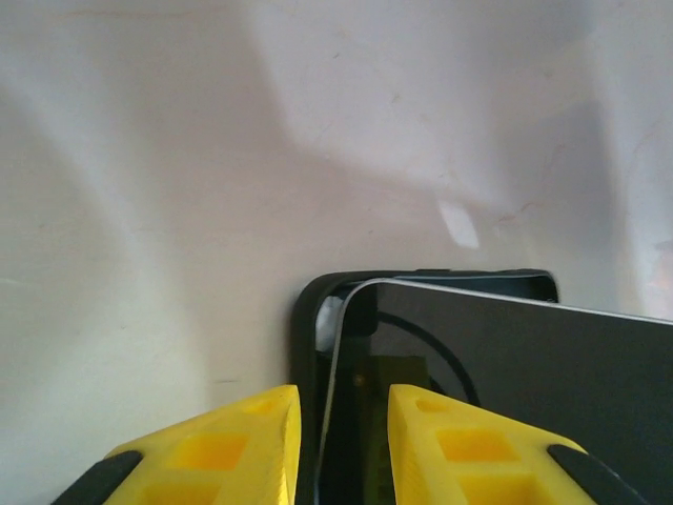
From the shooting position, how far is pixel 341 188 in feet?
0.426

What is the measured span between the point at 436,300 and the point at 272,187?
0.058 metres

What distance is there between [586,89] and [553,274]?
0.453 ft

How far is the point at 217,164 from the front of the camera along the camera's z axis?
105 mm

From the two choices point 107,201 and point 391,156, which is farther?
point 391,156

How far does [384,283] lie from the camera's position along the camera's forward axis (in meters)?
0.119

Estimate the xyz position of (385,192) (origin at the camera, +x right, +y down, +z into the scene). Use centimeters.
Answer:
(1.7, -2.1, 14.2)

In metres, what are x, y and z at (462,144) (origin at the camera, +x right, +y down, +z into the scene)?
(0.053, -0.045, 0.174)

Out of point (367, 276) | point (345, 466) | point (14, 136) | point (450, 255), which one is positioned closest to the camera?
point (14, 136)

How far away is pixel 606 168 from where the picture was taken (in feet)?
0.920

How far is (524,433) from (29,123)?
107 mm

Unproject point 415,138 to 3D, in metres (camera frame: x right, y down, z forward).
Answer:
(0.029, -0.042, 0.155)

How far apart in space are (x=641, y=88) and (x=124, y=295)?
0.430 m

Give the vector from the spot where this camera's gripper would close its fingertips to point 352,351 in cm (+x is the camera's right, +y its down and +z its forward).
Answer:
(0.3, -0.8, 1.9)

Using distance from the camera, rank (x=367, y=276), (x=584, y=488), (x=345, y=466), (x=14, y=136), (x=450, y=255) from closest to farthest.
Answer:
(x=584, y=488) → (x=14, y=136) → (x=345, y=466) → (x=367, y=276) → (x=450, y=255)

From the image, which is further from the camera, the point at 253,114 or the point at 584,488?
the point at 253,114

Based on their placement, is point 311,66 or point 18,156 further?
point 311,66

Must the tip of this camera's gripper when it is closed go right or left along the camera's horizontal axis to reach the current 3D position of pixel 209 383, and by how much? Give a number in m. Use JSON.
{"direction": "left", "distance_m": 0.032}

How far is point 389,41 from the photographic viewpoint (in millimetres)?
150

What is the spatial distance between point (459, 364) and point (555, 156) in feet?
0.539

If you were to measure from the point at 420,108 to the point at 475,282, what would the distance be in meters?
0.070

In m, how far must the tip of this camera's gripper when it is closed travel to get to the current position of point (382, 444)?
0.026

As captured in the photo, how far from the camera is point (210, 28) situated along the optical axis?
106 mm

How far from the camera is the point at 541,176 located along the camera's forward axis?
0.217m

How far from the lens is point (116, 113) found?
0.090m

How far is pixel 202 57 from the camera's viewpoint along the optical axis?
10.4 centimetres

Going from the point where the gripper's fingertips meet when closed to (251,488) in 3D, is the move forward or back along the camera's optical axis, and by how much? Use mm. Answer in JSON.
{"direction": "back", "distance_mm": 39}
